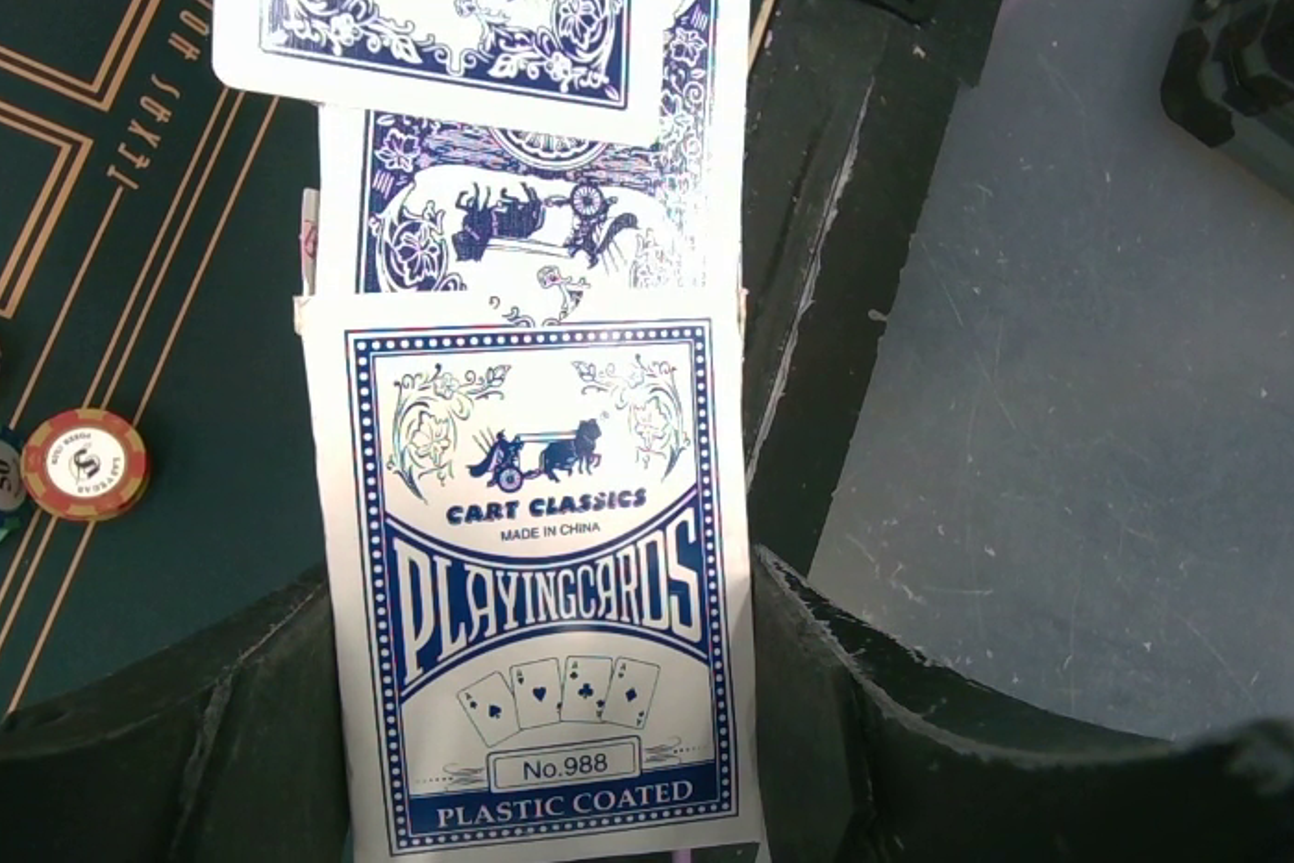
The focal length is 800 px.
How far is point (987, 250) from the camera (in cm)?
43.6
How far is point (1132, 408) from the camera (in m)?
0.459
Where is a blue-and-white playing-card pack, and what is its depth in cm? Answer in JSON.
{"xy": [534, 447], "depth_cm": 11.5}
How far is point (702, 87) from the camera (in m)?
0.122
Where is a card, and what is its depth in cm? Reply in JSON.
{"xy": [484, 49], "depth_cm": 11.3}
